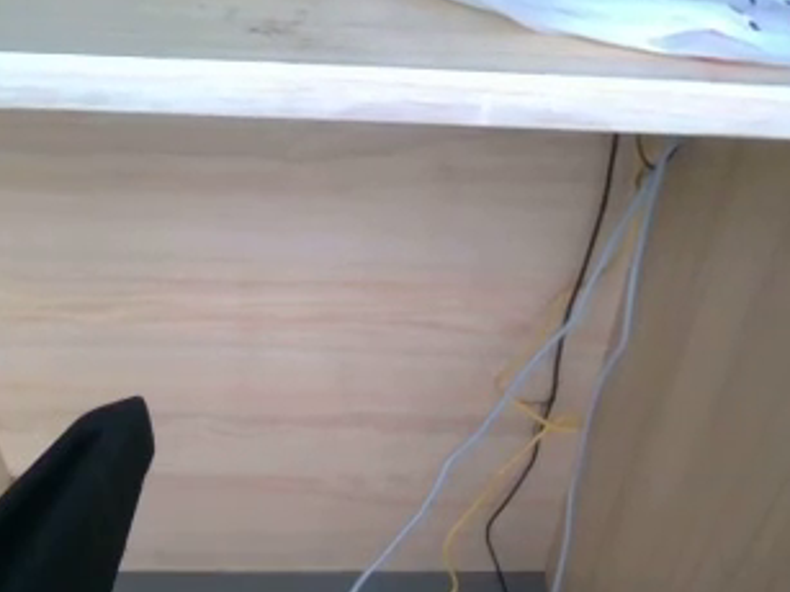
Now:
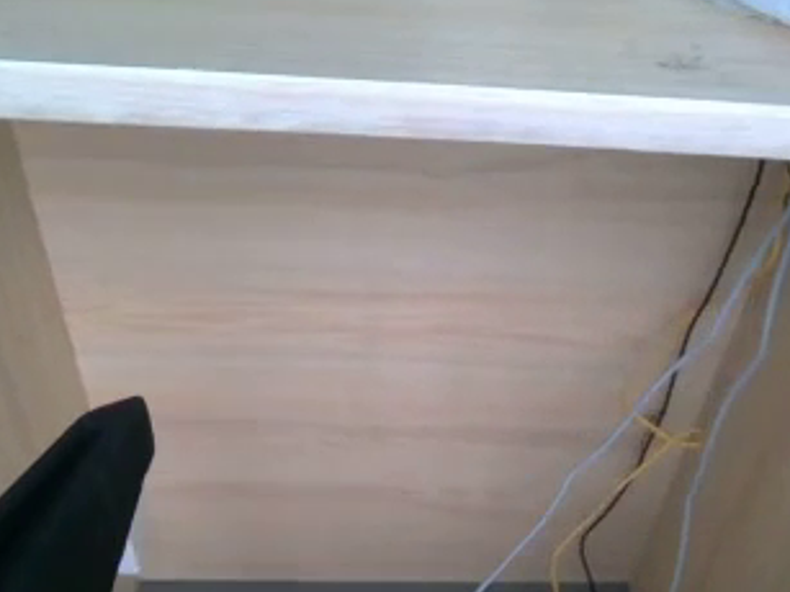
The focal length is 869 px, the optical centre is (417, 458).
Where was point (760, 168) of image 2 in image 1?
[615, 147]
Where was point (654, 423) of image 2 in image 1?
[539, 408]
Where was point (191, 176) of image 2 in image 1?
[49, 163]
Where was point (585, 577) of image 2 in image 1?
[491, 566]
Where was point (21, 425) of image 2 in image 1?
out of view
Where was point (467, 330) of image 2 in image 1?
[345, 317]
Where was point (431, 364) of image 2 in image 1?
[313, 351]
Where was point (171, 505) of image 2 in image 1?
hidden
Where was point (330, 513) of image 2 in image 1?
[232, 503]
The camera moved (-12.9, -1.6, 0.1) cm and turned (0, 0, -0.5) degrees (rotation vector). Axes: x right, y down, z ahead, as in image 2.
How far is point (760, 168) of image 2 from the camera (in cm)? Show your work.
Same point in image 1: (615, 147)
Lens distortion: small
Corrected for the turn = (615, 147) rotated by (0, 0, 0.5) degrees = (618, 149)
Shift in x = 618 - 760 = -142 px
Pixels from centre = 618 - 417 = 201 px
Depth = (focal length * move right - pixels from centre * move ahead) / shift = (869 * (-12.9) - 201 * 0.1) / (-142) = (-11210.1 - 20.1) / (-142) = -11230.2 / (-142) = 79.1 cm
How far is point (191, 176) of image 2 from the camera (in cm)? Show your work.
Same point in image 1: (49, 163)
Lens distortion: small
Corrected for the turn = (49, 163) rotated by (0, 0, 0.5) degrees = (52, 160)
Shift in x = 52 - 191 = -139 px
Pixels from centre = 52 - 417 = -365 px
Depth = (focal length * move right - pixels from centre * move ahead) / shift = (869 * (-12.9) - (-365) * 0.1) / (-139) = (-11210.1 - (-36.5)) / (-139) = -11173.6 / (-139) = 80.4 cm
